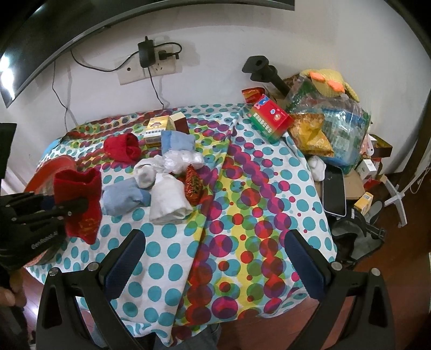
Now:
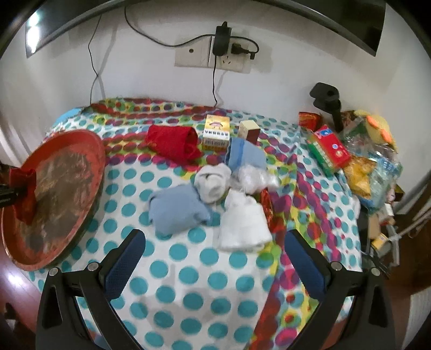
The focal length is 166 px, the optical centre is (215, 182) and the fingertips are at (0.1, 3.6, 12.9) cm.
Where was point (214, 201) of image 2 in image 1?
[149, 186]
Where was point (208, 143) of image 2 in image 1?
[149, 142]
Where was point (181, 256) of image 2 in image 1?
[127, 233]
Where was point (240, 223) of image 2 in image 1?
[156, 197]
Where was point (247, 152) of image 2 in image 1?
[173, 140]
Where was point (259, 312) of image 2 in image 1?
[183, 275]
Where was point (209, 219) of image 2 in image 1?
[142, 199]
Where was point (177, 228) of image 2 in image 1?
[121, 211]
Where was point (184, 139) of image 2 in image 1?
[125, 143]
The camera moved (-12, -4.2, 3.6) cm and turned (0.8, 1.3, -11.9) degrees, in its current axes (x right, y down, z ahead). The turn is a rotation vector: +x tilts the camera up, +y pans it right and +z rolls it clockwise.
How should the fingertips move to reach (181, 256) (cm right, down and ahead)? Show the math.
In image 1: (127, 233)
Lens distortion: too large to triangulate
Depth by eye ≈ 19.5 cm
Right of the camera ≈ -4.2 cm
Down from the camera ≈ 9.5 cm
From the fingertips = (right, down, depth) − fingertips = (-4.2, 9.5, 19.5) − (0.1, 3.6, 12.9) = (-4.3, 5.9, 6.6) cm
Would closing now pinch that exact spot? no
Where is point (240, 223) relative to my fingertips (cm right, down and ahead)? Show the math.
In image 1: (156, 197)
Lens distortion: small
Without the rotation = (156, 197) rotated by (-0.8, -1.3, 11.9) degrees = (150, 186)
Disparity in x = 150 − 240 = -90 px
Pixels from centre = 150 − 215 = -65 px
Depth = (focal length × move right − pixels from centre × move ahead) / disparity = (166 × (-12) − (-65) × 3.6) / (-90) = (-1992 − (-234)) / (-90) = -1758 / (-90) = 19.5 cm
Right of the camera ≈ 3.1 cm
Down from the camera ≈ 4.9 cm
From the fingertips = (right, down, depth) − fingertips = (3.1, 4.9, 19.5) − (0.1, 3.6, 12.9) = (3.0, 1.3, 6.6) cm
Would closing now pinch that exact spot? no
